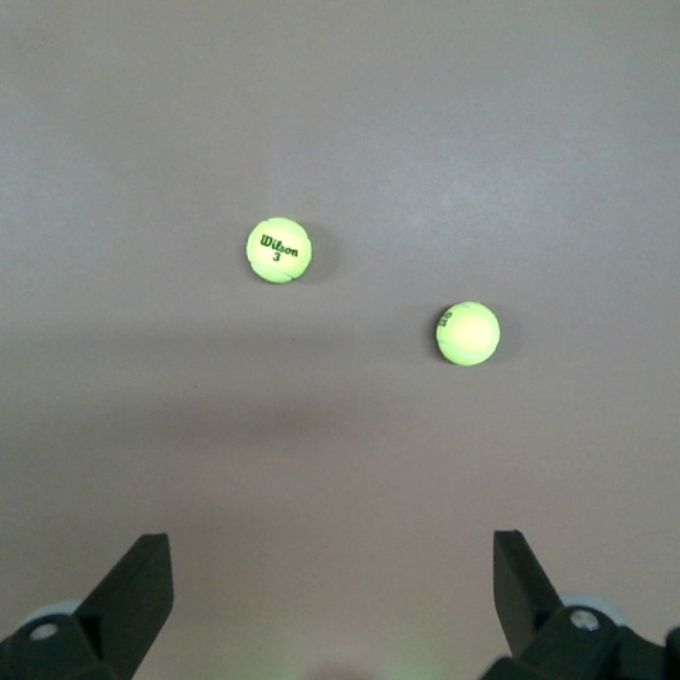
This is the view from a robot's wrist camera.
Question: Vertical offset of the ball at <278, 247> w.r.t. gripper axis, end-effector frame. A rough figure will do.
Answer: Up by 0.11 metres

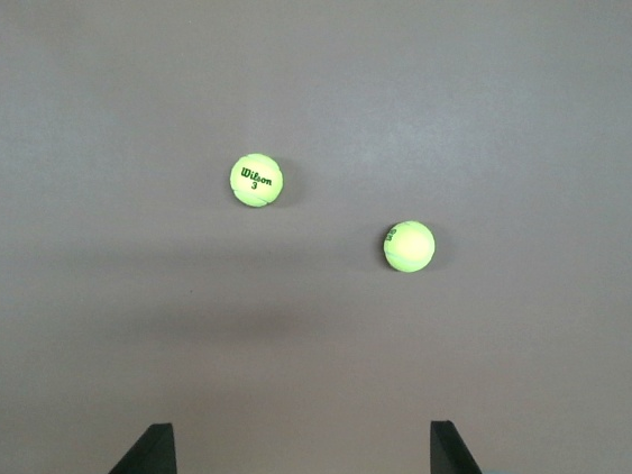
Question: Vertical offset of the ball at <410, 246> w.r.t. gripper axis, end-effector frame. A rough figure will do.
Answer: Up by 0.04 metres

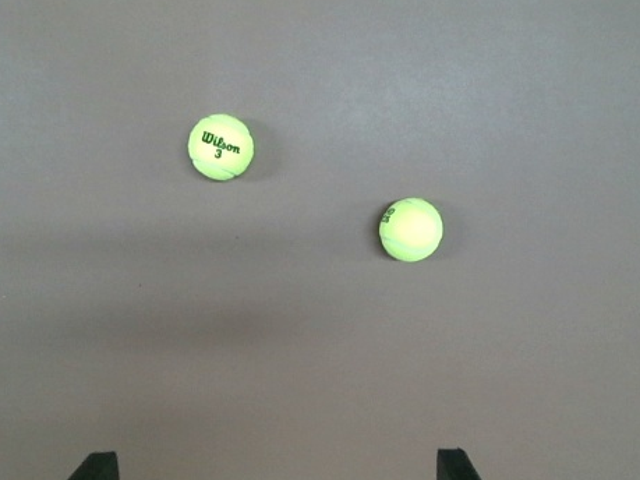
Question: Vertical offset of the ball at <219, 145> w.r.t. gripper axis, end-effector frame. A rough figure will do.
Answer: Up by 0.13 metres

